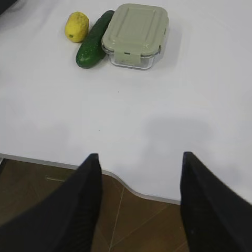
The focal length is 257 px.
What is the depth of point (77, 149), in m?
0.387
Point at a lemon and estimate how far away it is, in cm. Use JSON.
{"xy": [76, 26], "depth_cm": 49.8}
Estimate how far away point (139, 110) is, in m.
0.428
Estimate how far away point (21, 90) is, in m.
0.454
